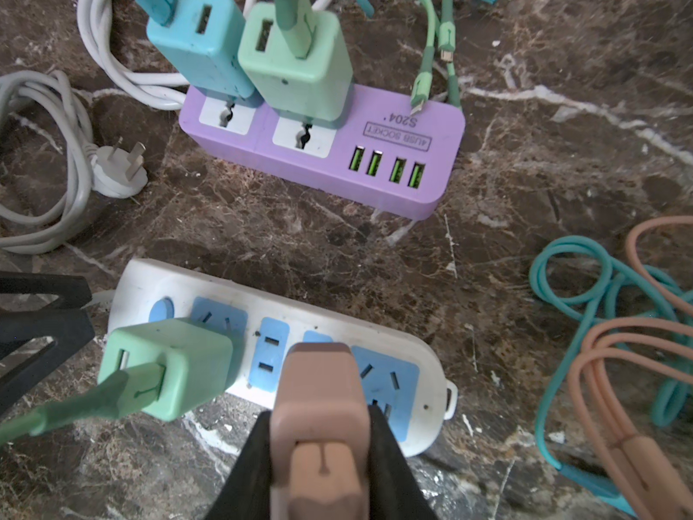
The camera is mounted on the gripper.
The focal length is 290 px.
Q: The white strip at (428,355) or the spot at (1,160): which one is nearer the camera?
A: white strip at (428,355)
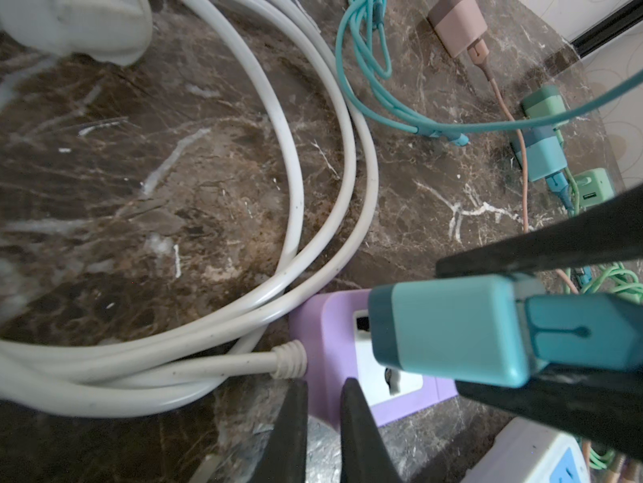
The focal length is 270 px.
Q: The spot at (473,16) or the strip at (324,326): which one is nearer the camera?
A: strip at (324,326)
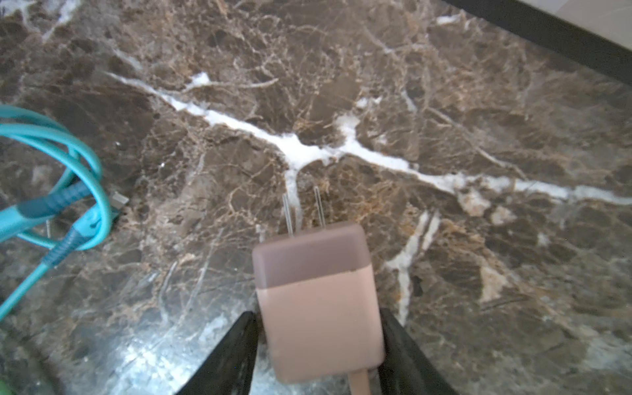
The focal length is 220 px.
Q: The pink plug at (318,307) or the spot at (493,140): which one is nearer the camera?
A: pink plug at (318,307)
